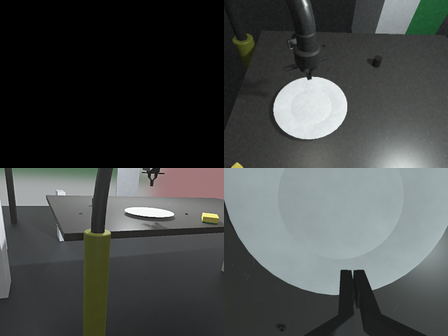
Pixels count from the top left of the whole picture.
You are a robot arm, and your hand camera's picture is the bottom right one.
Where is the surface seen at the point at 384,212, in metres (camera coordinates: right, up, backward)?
(0.060, 0.049, -0.225)

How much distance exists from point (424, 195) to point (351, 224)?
0.293 feet

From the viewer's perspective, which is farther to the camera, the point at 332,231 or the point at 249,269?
the point at 249,269

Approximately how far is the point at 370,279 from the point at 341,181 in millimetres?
139

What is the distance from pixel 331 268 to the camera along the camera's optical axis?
261mm

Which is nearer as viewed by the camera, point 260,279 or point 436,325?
point 260,279

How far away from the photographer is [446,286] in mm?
292

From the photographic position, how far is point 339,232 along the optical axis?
23.8 centimetres

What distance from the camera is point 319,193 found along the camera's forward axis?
0.699ft

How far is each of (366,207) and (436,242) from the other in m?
0.10

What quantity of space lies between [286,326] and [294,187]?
0.25m

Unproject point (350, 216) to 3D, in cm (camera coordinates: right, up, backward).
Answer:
(1.8, 4.4, -22.7)

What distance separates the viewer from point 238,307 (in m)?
0.31

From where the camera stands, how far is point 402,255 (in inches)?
9.72

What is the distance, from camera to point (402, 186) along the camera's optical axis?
210 millimetres

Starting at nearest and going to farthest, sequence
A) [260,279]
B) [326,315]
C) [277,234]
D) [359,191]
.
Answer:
[359,191] → [277,234] → [260,279] → [326,315]

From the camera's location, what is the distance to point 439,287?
0.958 feet
